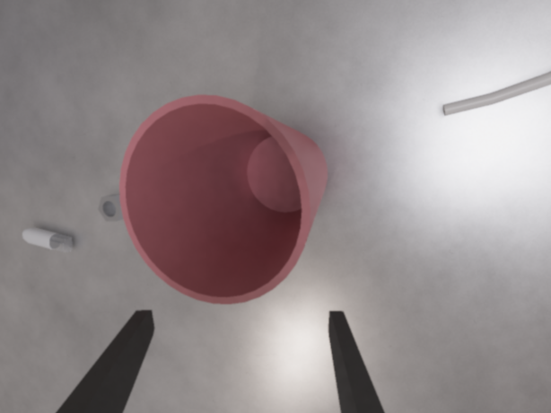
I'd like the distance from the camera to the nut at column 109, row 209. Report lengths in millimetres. about 271 millimetres
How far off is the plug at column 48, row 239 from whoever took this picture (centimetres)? about 28.9 centimetres
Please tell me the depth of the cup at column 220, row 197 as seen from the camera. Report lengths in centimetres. about 19.9 centimetres
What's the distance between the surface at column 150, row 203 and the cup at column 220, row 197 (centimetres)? about 5.2 centimetres
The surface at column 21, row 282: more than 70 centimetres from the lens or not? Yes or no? no
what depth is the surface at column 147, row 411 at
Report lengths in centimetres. about 31.0 centimetres
